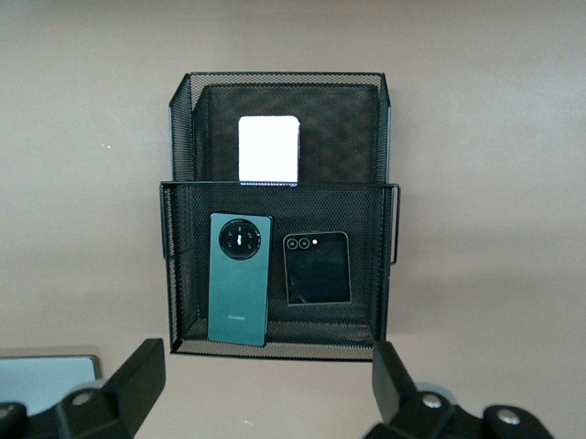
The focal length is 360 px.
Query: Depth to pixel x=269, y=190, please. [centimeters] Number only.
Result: 40.6
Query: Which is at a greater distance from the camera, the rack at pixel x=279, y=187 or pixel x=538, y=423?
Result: rack at pixel x=279, y=187
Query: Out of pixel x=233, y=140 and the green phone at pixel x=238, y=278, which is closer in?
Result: green phone at pixel x=238, y=278
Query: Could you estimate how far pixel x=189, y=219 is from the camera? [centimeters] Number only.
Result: 43.2
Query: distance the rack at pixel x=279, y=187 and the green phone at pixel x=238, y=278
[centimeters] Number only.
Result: 11.4
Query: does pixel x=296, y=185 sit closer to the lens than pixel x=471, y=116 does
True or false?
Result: True.
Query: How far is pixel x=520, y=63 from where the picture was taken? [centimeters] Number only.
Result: 48.0
